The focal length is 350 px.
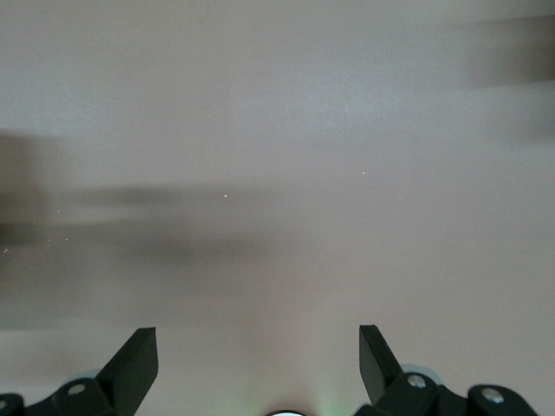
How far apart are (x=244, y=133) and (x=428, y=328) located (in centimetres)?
49.9

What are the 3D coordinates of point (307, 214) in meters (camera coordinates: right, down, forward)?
(0.054, 0.011, 0.614)

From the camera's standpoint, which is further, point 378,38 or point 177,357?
point 177,357

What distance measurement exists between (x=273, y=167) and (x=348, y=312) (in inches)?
12.10

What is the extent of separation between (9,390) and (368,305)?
0.753 meters

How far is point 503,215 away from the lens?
60.0cm

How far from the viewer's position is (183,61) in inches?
22.50

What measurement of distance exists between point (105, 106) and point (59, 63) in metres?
0.101

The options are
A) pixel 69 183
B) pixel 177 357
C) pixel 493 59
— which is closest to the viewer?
pixel 493 59

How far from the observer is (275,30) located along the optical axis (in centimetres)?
55.6

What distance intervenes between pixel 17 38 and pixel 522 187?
2.930 feet

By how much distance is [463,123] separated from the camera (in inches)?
22.51

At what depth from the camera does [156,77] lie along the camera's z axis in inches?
22.76

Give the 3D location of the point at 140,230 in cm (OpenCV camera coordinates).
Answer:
(-25.2, 4.1, 63.3)

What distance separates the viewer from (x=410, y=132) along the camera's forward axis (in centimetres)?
57.9

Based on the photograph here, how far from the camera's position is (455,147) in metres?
0.580

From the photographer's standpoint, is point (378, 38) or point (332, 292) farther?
point (332, 292)

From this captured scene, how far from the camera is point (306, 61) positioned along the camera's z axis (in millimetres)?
564

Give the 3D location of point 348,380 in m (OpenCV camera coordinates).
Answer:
(0.141, 0.343, 0.679)

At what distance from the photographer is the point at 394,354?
66.3 cm

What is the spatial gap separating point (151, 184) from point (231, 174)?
0.473ft

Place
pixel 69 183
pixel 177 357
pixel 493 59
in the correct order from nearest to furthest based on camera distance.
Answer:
pixel 493 59 → pixel 69 183 → pixel 177 357
